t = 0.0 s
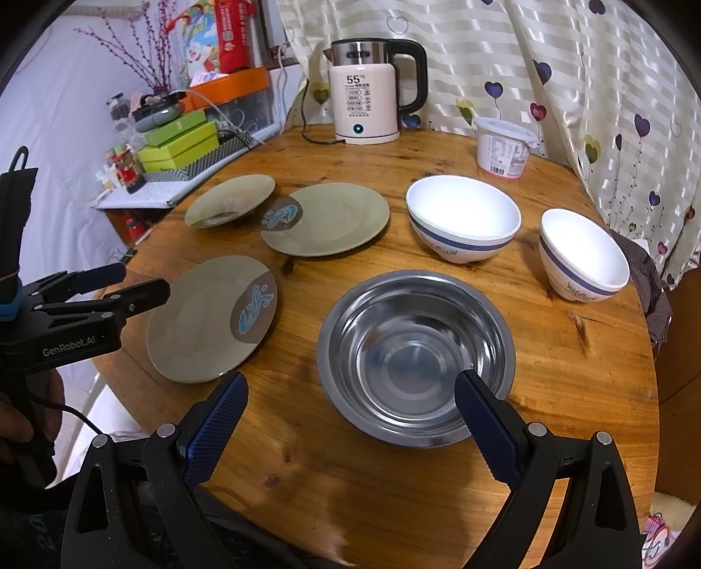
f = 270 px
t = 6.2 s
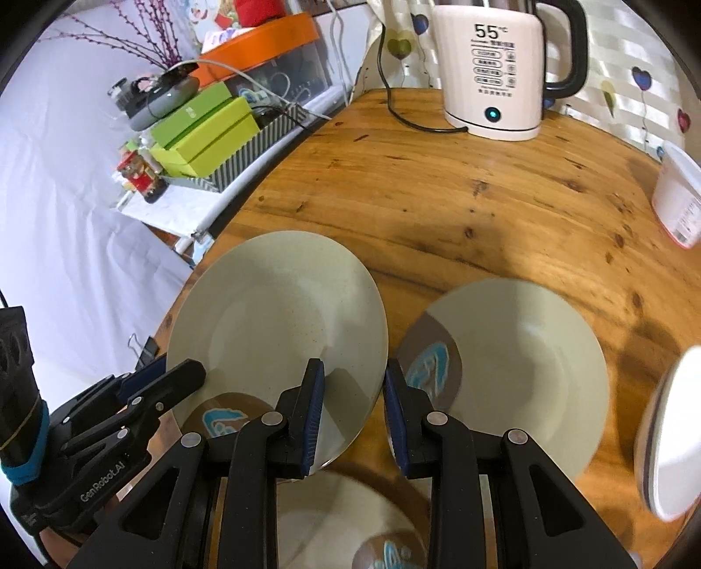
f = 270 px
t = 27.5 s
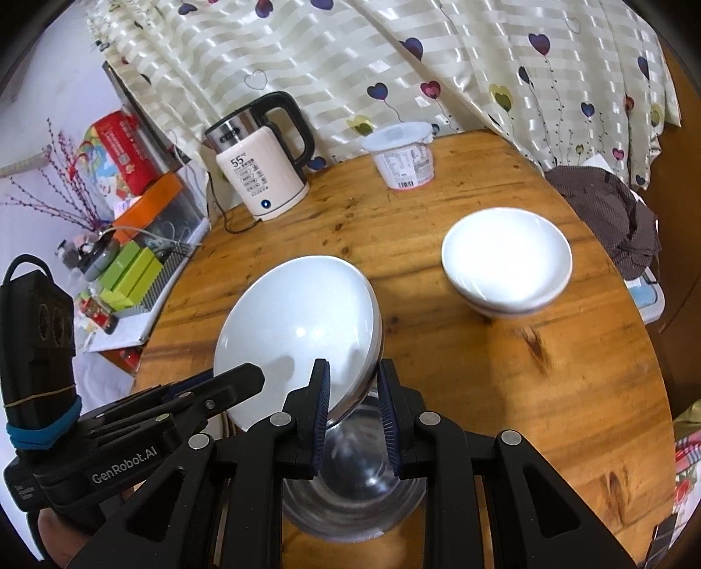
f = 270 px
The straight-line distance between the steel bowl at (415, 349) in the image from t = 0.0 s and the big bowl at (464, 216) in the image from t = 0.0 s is 0.153 m.
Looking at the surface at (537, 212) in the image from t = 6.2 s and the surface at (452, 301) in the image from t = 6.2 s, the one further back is the surface at (537, 212) in the image from t = 6.2 s.
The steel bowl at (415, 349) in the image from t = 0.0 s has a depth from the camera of 0.201 m.
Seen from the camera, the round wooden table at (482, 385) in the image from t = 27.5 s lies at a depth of 0.189 m.
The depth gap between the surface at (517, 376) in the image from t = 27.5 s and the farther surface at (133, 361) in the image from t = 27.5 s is 0.691 m.
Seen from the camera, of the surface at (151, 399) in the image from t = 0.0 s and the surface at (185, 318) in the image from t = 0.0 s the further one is the surface at (185, 318) in the image from t = 0.0 s.
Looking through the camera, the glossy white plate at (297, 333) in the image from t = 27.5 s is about 0.184 m away.
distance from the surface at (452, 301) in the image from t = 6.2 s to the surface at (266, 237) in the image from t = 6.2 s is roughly 0.125 m
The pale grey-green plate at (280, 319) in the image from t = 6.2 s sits 0.151 m from the camera.
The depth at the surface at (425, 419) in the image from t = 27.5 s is 0.077 m.
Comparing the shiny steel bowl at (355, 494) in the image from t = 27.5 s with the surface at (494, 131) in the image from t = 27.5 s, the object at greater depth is the surface at (494, 131) in the image from t = 27.5 s.
